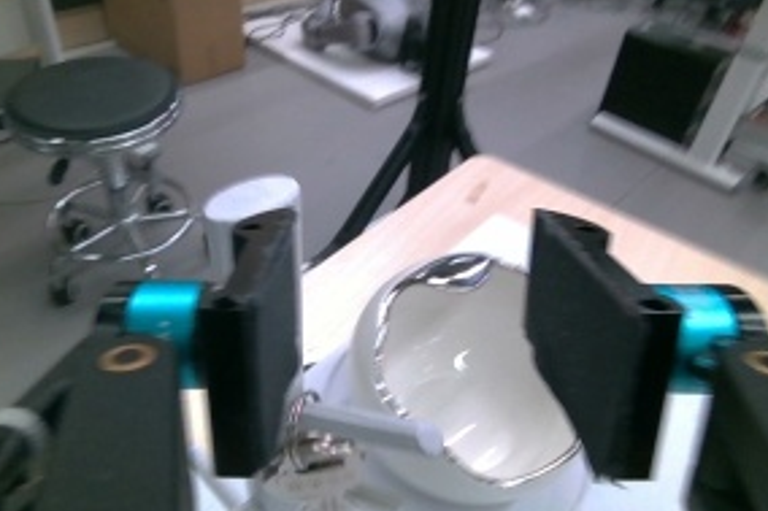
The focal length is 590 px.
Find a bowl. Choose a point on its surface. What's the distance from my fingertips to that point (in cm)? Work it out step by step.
Where the fingertips would meet: at (410, 262), depth ≈ 11.2 cm
Bowl: at (442, 366), depth ≈ 35.4 cm
Ahead = object depth − fingertip depth = 35.4 − 11.2 = 24.2 cm
Right of the fingertips ≈ 4.3 cm
Down from the fingertips ≈ 7.7 cm
Total distance = √(ahead² + right² + down²) = √(24.2² + 4.3² + 7.7²) = 25.8 cm
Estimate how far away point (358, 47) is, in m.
2.243
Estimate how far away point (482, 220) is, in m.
0.572
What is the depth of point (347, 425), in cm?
14.0
